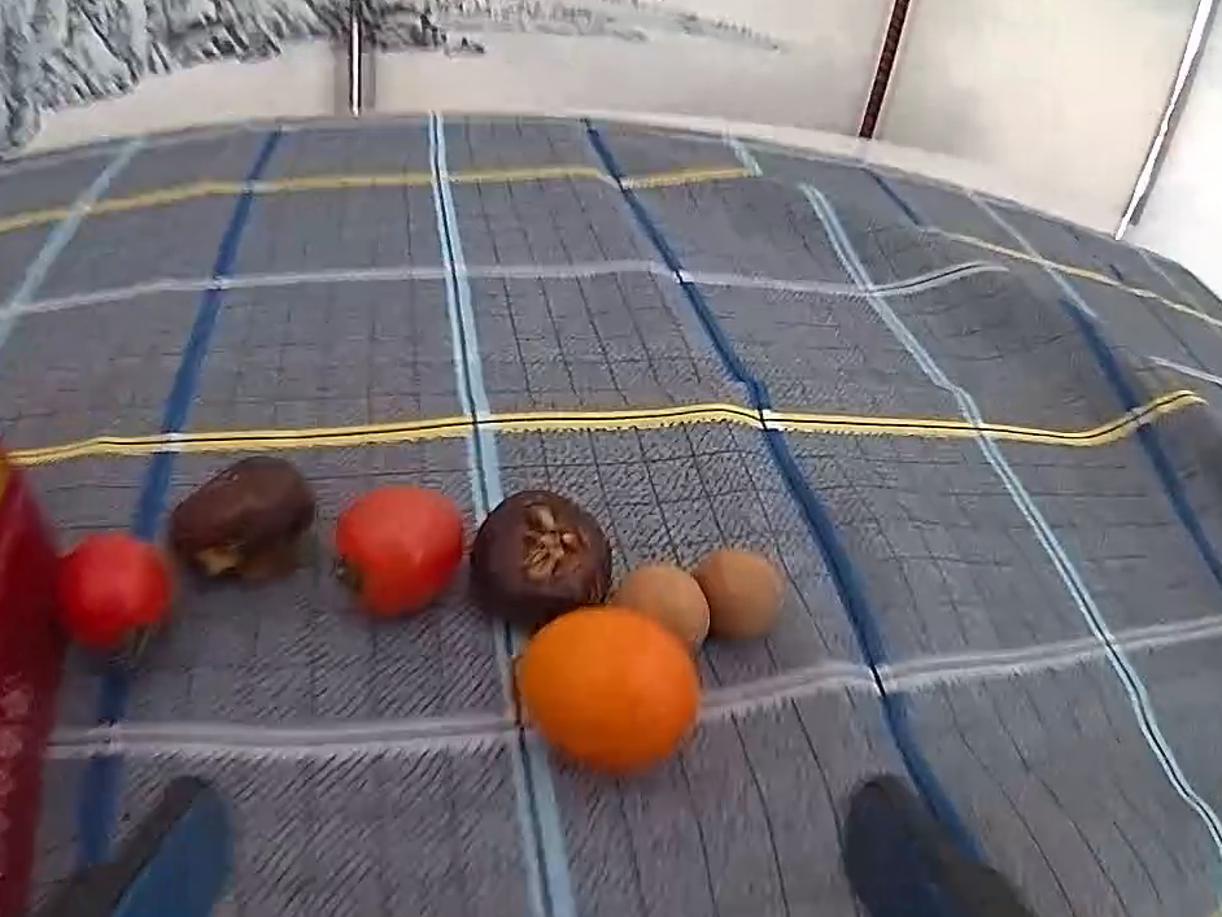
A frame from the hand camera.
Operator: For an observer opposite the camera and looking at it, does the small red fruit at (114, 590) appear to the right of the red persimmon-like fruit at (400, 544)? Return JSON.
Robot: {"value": "yes"}
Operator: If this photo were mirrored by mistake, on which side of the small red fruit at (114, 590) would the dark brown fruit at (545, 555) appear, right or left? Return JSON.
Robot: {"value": "left"}
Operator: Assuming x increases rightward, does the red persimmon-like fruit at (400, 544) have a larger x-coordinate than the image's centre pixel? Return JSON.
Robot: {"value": "no"}
